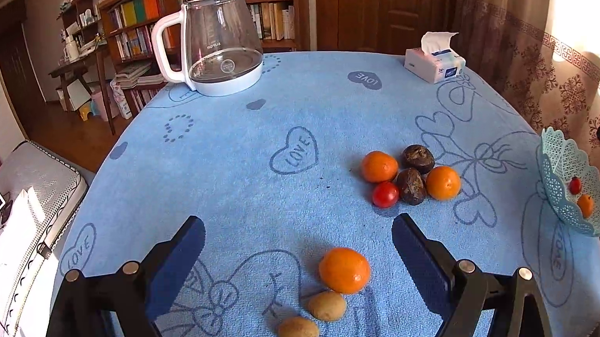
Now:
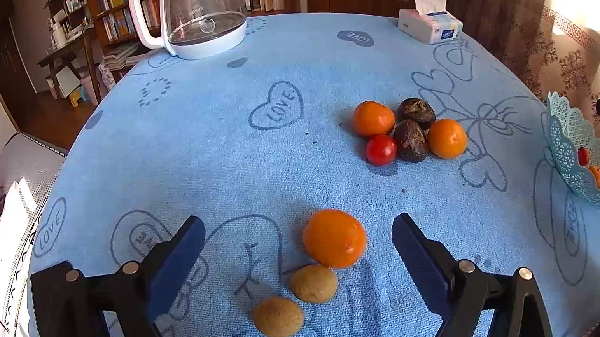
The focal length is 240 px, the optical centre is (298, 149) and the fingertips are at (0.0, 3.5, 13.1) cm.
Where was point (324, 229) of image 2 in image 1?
[336, 261]
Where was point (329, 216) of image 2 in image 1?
[340, 251]
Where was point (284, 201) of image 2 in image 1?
[303, 238]
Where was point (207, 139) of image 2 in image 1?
[232, 181]
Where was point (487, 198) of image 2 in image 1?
[476, 234]
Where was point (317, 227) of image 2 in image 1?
[330, 260]
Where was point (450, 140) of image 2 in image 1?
[444, 185]
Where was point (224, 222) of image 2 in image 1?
[251, 255]
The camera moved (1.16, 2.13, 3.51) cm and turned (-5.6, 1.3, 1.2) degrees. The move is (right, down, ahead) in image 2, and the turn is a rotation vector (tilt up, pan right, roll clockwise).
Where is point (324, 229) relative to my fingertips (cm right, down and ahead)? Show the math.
Match in image 1: (336, 261)
Lens distortion: small
With the camera's turn undone = (336, 261) rotated by (5.6, -1.3, -1.2) degrees = (331, 233)
Disparity in x = 331 - 324 = 7 px, too small to triangulate
Estimated depth ≈ 13.8 cm
Right of the camera ≈ 1.6 cm
Down from the camera ≈ 4.9 cm
From the fingertips = (right, down, depth) - fingertips = (1.6, 4.9, 13.8) - (0.0, 3.5, 13.1) = (1.6, 1.4, 0.7) cm
Between the fingers? maybe
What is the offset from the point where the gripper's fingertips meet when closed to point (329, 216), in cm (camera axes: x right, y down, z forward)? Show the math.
Match in image 1: (340, 251)
Lens distortion: small
With the camera's turn undone = (340, 251) rotated by (5.6, -1.3, -1.2) degrees = (335, 223)
Disparity in y = 223 - 216 = 7 px, too small to triangulate
Estimated depth ≈ 14.4 cm
Right of the camera ≈ 1.9 cm
Down from the camera ≈ 4.2 cm
From the fingertips = (right, down, depth) - fingertips = (1.9, 4.2, 14.4) - (0.0, 3.5, 13.1) = (1.9, 0.7, 1.3) cm
Between the fingers? maybe
